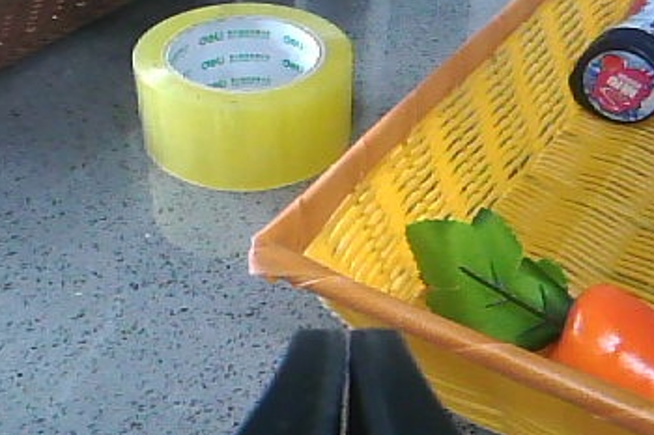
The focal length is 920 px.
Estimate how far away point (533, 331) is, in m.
0.328
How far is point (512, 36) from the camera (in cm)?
44.1
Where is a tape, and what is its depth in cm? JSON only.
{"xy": [279, 127], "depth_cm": 44.3}
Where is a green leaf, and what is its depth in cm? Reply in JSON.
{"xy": [486, 286], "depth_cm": 32.4}
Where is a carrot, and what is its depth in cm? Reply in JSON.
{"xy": [619, 338], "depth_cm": 30.2}
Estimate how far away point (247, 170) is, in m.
0.450
